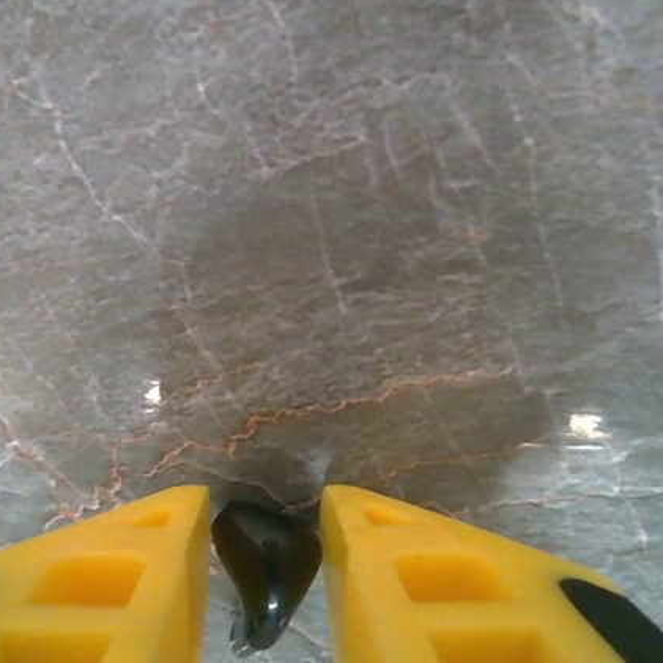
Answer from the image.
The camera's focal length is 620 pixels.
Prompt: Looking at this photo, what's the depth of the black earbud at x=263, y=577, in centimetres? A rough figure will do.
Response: 9 centimetres

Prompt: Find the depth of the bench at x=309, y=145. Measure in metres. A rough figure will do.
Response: 0.07 metres

